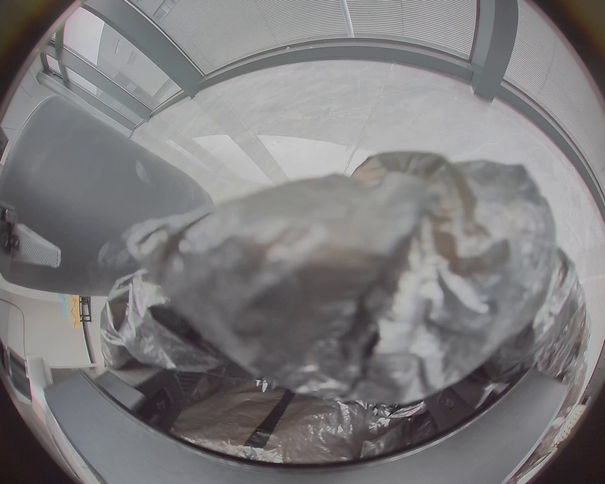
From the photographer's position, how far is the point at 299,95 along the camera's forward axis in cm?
38.0

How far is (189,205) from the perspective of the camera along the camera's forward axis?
0.288m

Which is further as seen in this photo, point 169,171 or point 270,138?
point 270,138

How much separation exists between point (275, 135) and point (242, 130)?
143 millimetres

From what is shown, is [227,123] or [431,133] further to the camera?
[227,123]

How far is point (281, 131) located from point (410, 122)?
12.07 inches

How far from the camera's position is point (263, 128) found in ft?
1.277

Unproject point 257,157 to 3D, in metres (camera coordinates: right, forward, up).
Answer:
(-0.110, 0.371, 0.212)

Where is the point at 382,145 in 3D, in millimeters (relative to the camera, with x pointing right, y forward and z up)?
(160, 272, 191)

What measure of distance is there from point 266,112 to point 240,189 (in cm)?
26.9

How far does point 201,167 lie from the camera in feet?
1.472

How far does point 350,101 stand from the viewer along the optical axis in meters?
0.317

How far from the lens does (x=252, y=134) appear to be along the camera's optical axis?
15.73 inches

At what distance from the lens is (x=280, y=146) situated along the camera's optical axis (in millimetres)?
353

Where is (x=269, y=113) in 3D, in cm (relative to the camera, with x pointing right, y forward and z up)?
(-9.3, 39.9, 38.0)

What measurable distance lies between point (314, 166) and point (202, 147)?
1.488ft

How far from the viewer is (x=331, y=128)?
0.318 meters

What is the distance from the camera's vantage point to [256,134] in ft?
1.291

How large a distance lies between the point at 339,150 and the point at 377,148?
0.076 m

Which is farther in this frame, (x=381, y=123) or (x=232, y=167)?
(x=232, y=167)

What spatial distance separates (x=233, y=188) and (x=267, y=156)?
0.366ft
